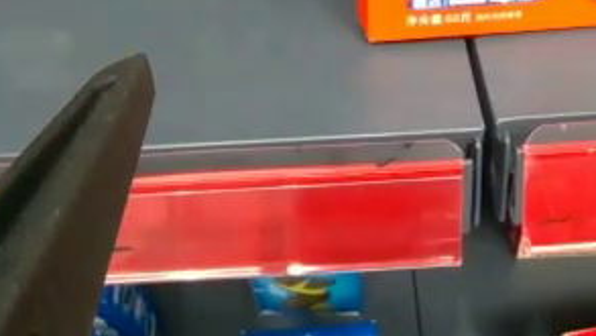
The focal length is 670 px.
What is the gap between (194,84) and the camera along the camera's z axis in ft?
0.81

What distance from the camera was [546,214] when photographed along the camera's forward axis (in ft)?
0.74

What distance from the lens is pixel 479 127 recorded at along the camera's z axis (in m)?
0.22

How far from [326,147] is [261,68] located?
0.150 ft

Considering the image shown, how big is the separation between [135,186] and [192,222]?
0.89 inches

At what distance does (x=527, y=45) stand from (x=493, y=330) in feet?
1.39

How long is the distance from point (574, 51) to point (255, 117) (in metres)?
0.12

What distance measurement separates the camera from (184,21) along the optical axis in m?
0.27

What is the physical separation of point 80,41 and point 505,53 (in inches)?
6.53

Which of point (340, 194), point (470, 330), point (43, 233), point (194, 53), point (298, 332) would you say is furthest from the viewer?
point (470, 330)

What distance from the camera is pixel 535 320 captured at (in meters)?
0.60

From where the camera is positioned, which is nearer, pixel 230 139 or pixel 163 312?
pixel 230 139

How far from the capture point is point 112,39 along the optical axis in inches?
10.56

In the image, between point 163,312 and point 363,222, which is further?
point 163,312

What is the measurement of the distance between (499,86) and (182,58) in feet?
0.39

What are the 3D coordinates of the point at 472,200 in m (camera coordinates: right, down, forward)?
(0.061, 0.011, 0.229)

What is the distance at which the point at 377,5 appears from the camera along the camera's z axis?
0.757 feet

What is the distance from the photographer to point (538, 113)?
0.22 meters

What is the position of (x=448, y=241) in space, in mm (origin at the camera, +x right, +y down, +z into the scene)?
(53, 25, 232)

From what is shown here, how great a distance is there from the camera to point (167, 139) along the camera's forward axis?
23.3 cm

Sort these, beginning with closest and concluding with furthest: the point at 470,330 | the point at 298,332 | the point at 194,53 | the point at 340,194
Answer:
the point at 340,194 < the point at 194,53 < the point at 298,332 < the point at 470,330

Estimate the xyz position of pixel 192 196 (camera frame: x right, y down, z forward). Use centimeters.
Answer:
(-3.4, 0.9, 22.6)

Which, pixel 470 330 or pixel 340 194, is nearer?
pixel 340 194
